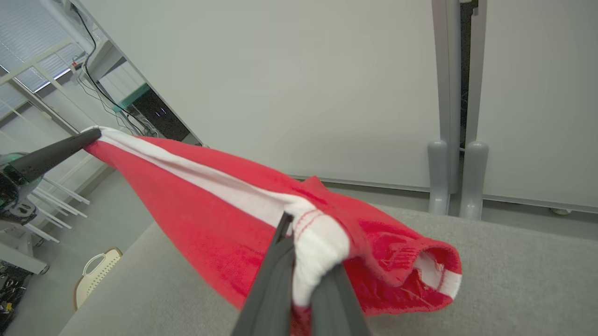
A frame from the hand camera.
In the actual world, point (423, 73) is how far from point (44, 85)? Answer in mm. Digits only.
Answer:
3045
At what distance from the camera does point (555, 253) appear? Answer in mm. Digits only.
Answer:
183
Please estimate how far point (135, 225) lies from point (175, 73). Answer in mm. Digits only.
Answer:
1084
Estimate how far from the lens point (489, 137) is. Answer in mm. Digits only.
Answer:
433
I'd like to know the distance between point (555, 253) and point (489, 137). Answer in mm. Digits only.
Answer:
330
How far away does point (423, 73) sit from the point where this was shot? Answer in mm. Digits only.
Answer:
409
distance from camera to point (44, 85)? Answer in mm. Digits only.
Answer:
1948
